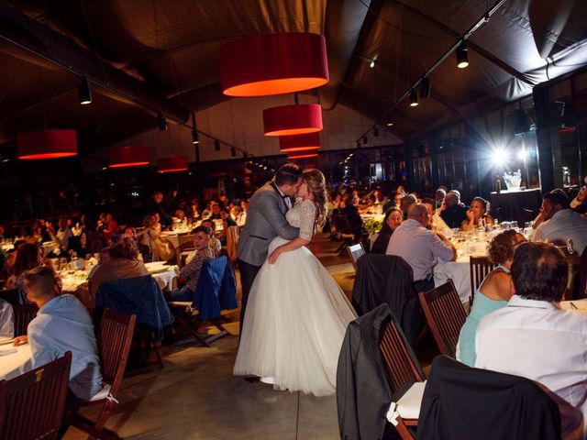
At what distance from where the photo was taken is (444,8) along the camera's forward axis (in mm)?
8484

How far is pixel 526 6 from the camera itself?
7582mm

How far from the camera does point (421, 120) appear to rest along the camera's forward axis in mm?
17812

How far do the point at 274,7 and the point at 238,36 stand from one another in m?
2.07

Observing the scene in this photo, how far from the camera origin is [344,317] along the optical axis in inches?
184

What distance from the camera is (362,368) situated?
2.63m

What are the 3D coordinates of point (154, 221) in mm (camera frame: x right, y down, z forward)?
(-2290, 23, 9656)

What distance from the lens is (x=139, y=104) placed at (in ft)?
40.7

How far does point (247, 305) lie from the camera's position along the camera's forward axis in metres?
4.88

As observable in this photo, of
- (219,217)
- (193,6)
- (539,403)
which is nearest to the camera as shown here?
(539,403)

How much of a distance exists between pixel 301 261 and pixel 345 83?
1311 cm

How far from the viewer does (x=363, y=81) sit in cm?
1556

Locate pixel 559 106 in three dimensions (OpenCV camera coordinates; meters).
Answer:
(4.38, -1.87, 9.66)

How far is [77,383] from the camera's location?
3.50 meters

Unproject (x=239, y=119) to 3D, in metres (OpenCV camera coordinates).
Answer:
(-2.14, -4.00, 23.36)

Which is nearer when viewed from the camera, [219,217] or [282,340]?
[282,340]

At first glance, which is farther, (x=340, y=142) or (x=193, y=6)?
(x=340, y=142)

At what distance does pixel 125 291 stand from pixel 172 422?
145cm

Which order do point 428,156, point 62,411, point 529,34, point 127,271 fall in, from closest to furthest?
point 62,411 < point 127,271 < point 529,34 < point 428,156

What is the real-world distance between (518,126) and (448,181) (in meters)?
8.11

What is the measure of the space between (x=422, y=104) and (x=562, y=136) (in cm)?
648

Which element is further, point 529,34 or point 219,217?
point 219,217

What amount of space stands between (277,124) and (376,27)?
3.65 metres
